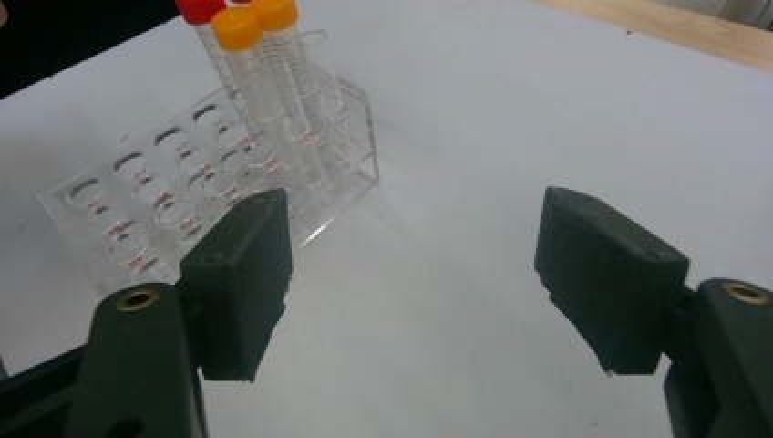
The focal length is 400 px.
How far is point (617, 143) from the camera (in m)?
0.273
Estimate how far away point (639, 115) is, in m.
0.286
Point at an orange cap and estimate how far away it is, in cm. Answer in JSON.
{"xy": [237, 30], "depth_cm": 17.5}
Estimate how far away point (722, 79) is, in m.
0.300
